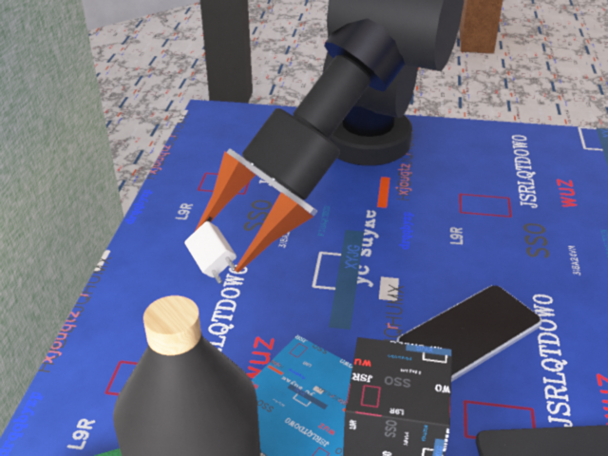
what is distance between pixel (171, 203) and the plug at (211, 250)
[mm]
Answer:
~303 mm
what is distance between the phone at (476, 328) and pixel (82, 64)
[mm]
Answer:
~767 mm
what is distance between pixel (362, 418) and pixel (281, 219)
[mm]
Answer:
~253 mm
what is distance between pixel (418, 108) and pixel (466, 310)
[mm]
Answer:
~1733 mm
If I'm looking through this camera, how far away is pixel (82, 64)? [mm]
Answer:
~1201 mm
